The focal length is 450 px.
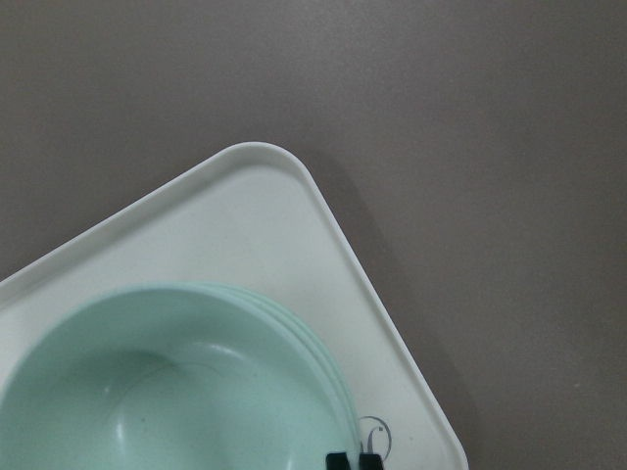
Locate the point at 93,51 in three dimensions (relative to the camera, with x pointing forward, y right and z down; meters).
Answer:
(0.260, -0.127, -0.105)

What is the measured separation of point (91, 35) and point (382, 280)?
0.216m

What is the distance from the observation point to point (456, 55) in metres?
0.237

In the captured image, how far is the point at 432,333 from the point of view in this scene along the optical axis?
234 mm

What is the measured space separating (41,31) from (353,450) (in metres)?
0.282

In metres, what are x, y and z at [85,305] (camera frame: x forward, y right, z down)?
(0.196, -0.099, 0.031)

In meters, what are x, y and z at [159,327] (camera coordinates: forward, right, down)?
(0.208, -0.071, 0.043)

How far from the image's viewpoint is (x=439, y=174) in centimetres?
23.6

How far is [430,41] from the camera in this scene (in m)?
0.239

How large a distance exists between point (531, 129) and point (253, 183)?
0.147 meters

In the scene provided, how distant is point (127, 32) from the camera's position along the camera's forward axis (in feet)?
0.845

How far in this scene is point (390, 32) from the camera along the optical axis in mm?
241

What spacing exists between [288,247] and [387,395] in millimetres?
92

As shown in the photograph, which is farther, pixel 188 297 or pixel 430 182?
pixel 430 182

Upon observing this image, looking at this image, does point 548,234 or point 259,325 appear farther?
point 548,234

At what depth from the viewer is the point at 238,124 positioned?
0.816 feet

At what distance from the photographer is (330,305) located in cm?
23.8

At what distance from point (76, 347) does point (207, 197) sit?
3.80 inches

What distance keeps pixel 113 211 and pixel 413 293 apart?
0.172m

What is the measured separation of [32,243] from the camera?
26.0 centimetres

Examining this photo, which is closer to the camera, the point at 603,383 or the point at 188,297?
the point at 188,297

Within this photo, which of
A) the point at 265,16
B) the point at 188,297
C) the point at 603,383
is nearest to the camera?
the point at 188,297

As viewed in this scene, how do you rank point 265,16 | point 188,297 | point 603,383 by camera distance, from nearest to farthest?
point 188,297
point 603,383
point 265,16
